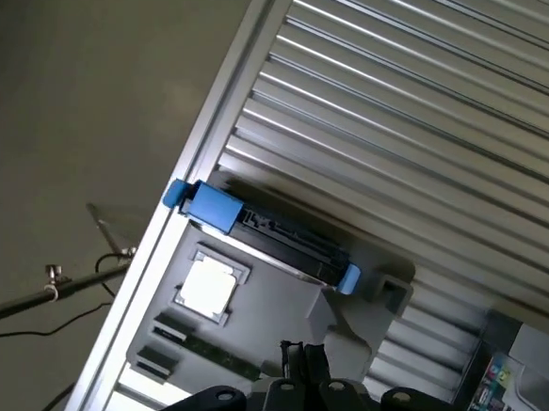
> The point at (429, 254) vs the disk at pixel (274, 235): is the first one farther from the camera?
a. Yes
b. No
a
